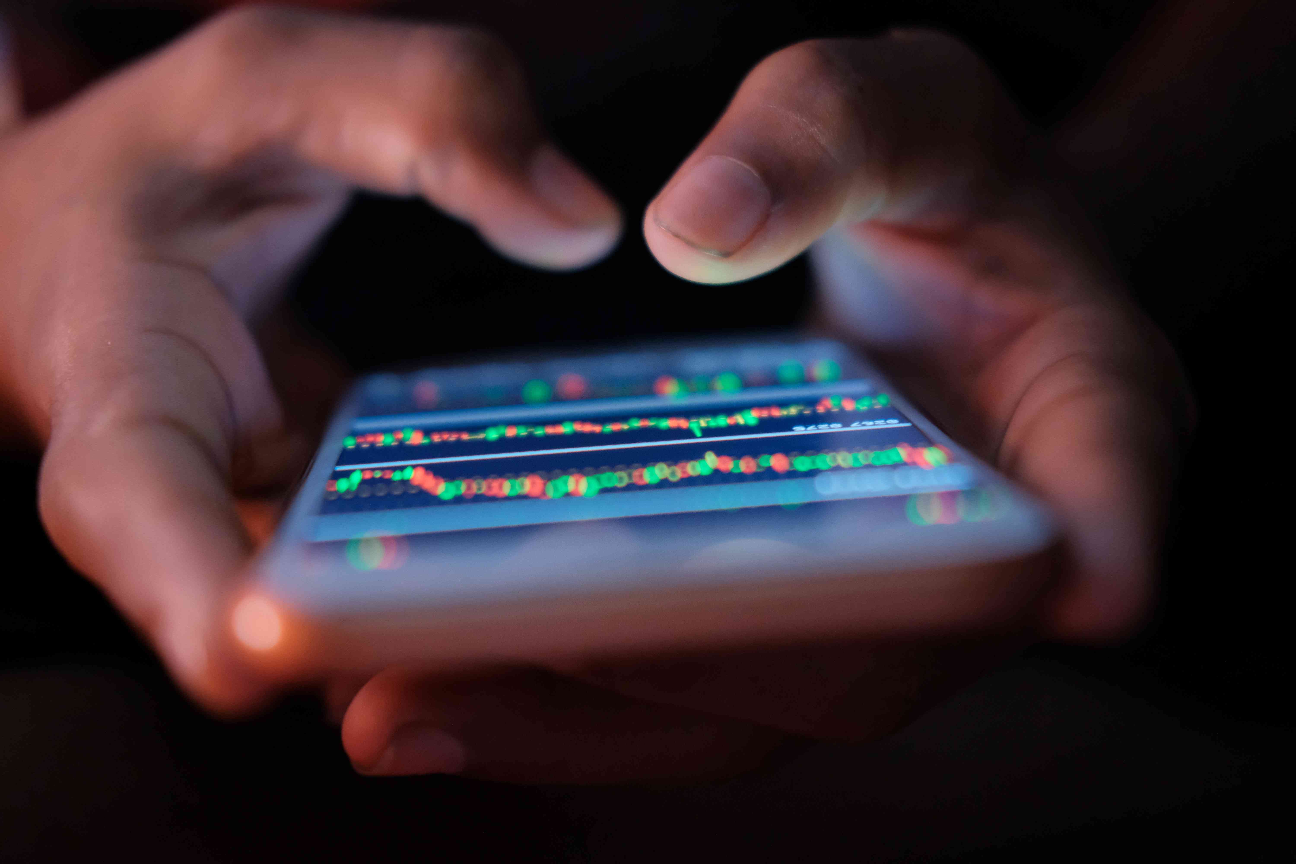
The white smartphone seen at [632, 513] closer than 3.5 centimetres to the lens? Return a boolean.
false
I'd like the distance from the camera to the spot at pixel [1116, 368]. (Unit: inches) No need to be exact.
4 inches
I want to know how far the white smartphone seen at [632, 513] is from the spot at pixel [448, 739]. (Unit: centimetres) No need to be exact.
3 centimetres
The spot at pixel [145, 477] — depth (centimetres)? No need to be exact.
9 centimetres
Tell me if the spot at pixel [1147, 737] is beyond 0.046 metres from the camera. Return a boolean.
true
